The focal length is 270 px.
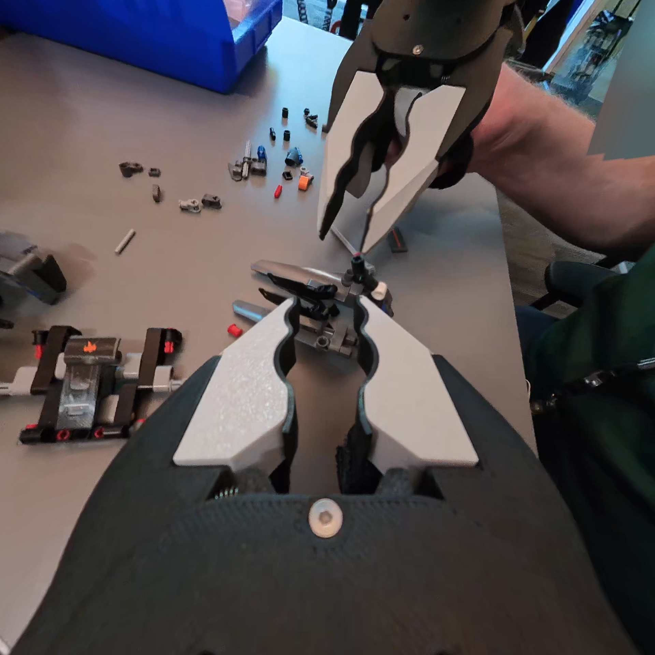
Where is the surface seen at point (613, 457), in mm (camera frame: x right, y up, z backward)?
(185, -84, -177)

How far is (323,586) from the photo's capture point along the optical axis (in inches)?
1.64

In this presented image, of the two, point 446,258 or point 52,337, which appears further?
point 446,258

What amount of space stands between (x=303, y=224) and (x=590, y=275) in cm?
42.2

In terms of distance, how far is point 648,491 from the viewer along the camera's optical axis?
16.1 cm

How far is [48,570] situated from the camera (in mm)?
123

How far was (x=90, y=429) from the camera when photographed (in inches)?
5.55

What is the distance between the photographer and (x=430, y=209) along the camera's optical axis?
307 mm

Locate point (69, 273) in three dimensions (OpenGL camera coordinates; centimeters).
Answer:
(-17.7, 3.7, -18.9)

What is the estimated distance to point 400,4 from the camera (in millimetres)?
162

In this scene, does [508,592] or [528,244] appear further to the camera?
[528,244]

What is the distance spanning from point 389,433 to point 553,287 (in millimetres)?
447

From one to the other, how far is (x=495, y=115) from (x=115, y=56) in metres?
0.408

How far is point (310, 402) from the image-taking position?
18.0 cm

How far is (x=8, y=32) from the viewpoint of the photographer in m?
0.301

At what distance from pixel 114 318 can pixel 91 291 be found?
0.027m

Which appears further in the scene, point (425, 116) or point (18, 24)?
point (18, 24)
